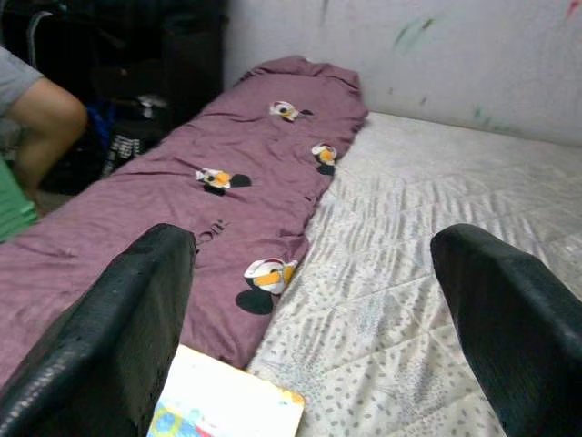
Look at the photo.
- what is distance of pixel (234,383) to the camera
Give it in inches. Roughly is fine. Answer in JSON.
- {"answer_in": 16}
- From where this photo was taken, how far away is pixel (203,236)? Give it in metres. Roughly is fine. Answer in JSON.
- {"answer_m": 0.64}
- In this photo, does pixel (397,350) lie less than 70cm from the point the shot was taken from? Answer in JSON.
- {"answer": true}
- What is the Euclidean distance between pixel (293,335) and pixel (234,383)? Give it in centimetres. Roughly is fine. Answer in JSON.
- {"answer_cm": 12}
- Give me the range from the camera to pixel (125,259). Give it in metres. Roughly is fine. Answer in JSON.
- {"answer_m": 0.07}
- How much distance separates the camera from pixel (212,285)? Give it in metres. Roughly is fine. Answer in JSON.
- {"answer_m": 0.54}
